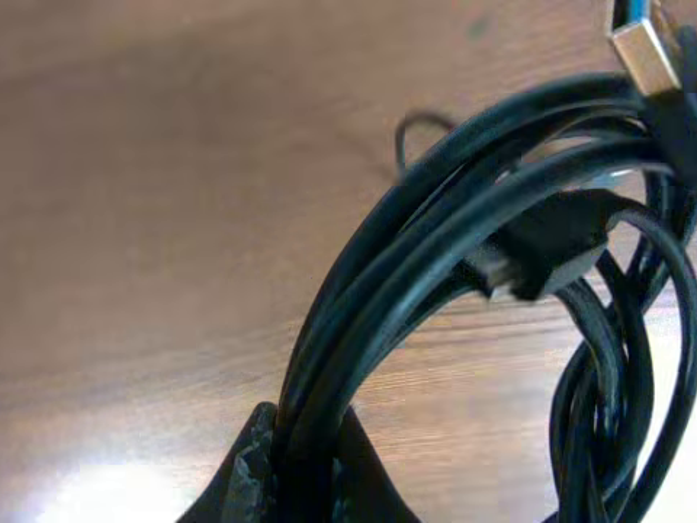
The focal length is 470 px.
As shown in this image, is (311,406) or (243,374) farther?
(243,374)

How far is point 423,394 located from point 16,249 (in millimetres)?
348

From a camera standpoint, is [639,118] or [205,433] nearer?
[639,118]

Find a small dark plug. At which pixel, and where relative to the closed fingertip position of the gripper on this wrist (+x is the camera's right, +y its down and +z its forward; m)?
(545,250), offset (0.043, -0.036, -0.008)

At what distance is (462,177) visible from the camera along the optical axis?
0.082m

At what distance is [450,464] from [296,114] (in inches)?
11.23

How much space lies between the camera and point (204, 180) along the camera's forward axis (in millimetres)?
357

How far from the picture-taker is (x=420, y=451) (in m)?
0.356

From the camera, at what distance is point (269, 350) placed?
360 millimetres

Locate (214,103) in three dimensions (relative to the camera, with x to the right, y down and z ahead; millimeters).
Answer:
(-103, -121, 354)

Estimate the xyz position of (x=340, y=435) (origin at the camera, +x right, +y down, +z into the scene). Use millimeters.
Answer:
(-1, 29, 78)

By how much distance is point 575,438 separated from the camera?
0.451ft

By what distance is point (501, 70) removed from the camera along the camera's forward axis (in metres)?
0.341

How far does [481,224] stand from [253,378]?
1.035 feet

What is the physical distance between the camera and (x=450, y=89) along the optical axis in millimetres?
344

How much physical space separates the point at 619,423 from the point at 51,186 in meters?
0.405

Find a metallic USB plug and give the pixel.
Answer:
(646, 53)

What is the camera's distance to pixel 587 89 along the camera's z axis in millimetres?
84
